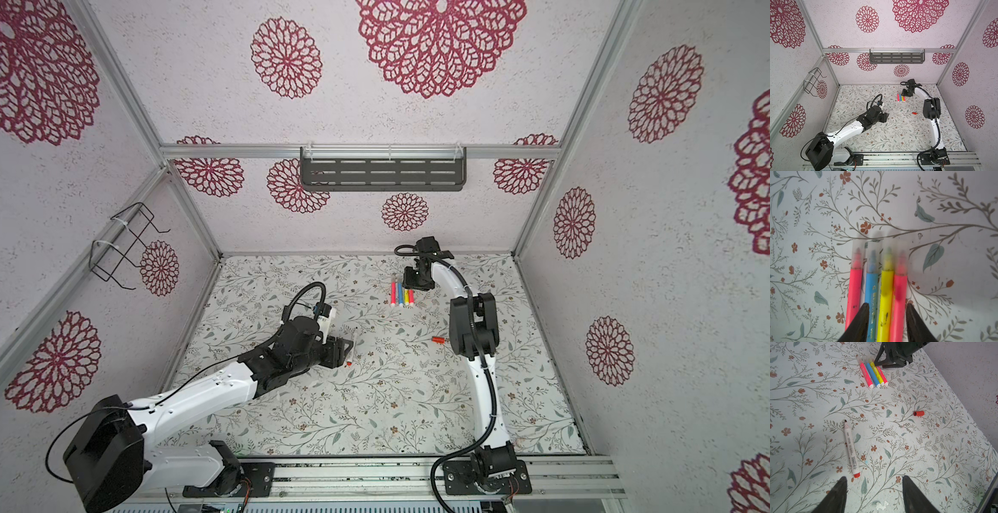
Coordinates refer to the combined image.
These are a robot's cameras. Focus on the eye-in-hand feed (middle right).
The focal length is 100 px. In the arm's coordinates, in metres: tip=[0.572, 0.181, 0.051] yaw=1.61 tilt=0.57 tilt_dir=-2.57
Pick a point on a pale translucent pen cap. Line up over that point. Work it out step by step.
Pale translucent pen cap: pixel (857, 254)
Going straight down, the gripper lands at: (890, 301)
Offset right in the image ≈ -0.044 m
Offset up in the image ≈ 0.052 m
Image right, in the arm's axes = (cos(yaw), sin(yaw)) = (cos(1.61), sin(1.61)) = (-0.039, 0.999)
Image up, in the arm's axes = (-sin(yaw), cos(yaw)) = (-0.999, -0.039)
Move = offset right × image right + offset up × image up = -0.044 × (-0.039, 0.999) + 0.052 × (-0.999, -0.039) = (-0.050, -0.046) m
New position = tip + move = (0.572, 0.181) + (-0.050, -0.046) = (0.522, 0.135) m
Length of the move = √((-0.050)² + (-0.046)²) = 0.068 m
Lined up to begin with (within 0.02 m)? 0.068 ≥ 0.02, so no
